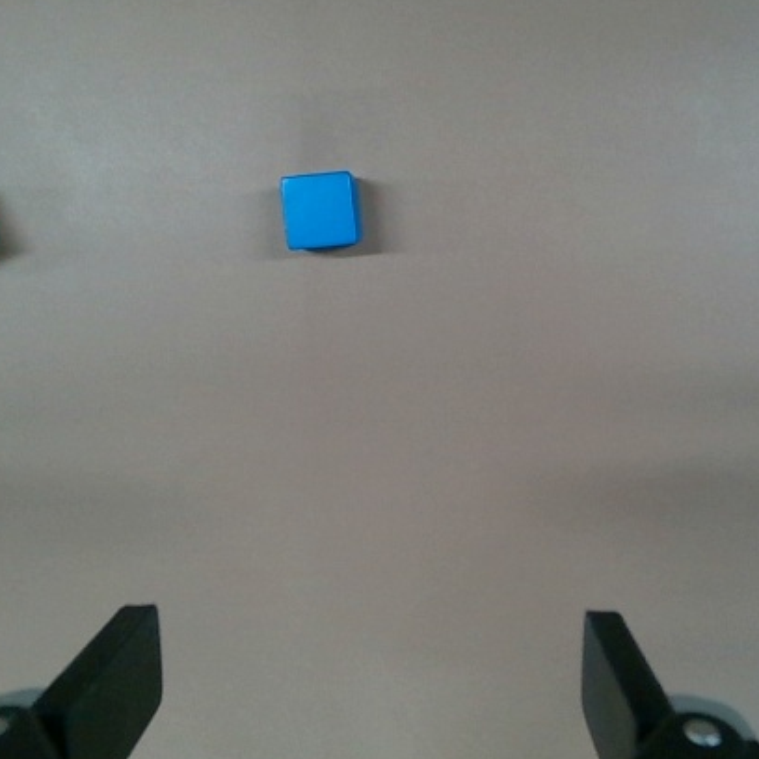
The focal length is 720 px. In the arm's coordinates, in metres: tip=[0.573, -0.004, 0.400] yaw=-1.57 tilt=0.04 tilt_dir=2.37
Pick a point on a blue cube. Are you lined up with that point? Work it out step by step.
Blue cube: at (320, 203)
Going straight down, the gripper lands at: (424, 365)
Error right in the image ≈ -0.068 m
Error up in the image ≈ 0.121 m
Image right, in the arm's axes = (cos(yaw), sin(yaw)) = (cos(-1.57), sin(-1.57)) = (0.001, -1.000)
Image up, in the arm's axes = (-sin(yaw), cos(yaw)) = (1.000, 0.001)
Move = error right × image right + error up × image up = -0.068 × (0.001, -1.000) + 0.121 × (1.000, 0.001) = (0.121, 0.068) m
Target = tip + move = (0.573, -0.004) + (0.121, 0.068) = (0.694, 0.064) m
Length of the move = √(0.121² + 0.068²) = 0.139 m
Lined up (within 0.02 m)? 0.139 ≥ 0.02, so no
